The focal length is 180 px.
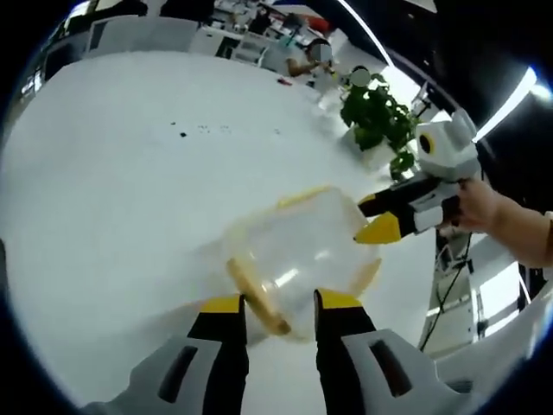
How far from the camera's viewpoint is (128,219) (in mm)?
138

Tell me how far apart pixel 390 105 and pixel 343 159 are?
0.798ft

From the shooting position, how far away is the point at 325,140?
1.647ft

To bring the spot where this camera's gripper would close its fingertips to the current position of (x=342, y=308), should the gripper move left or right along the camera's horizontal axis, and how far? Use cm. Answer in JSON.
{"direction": "right", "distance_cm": 3.6}

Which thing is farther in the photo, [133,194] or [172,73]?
[172,73]

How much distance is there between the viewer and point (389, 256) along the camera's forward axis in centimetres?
35.1

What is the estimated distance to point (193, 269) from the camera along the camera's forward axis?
6.09 inches

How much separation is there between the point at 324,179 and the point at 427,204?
239 mm

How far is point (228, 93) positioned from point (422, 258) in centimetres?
77.4

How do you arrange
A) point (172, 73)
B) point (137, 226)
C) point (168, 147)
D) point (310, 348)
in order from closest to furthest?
1. point (137, 226)
2. point (310, 348)
3. point (168, 147)
4. point (172, 73)

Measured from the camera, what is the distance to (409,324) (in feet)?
0.870

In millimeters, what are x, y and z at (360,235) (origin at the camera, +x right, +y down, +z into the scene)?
(81, 28, 174)

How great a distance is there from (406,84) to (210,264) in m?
6.048

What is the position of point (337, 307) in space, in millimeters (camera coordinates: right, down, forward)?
(30, 54, 86)

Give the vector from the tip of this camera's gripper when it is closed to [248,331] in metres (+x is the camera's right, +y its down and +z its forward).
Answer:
(-0.029, 0.068, 0.021)

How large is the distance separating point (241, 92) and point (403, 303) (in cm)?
64.7

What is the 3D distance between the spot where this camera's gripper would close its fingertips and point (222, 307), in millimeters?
48

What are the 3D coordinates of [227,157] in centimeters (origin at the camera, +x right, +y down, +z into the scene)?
(-8.0, -7.4, 25.7)

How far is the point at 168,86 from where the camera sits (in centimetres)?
28.2

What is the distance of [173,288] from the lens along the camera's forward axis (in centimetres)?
13.4

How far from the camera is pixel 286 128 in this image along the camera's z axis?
412mm

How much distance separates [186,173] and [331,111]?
738 millimetres

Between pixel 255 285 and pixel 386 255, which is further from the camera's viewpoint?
pixel 386 255

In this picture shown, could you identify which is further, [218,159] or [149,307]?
[218,159]

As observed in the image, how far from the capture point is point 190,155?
22.3 cm

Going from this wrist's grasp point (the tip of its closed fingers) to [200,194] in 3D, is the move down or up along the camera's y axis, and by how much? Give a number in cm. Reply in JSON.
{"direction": "up", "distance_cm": 6.6}

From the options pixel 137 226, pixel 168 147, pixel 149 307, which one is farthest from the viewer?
pixel 168 147
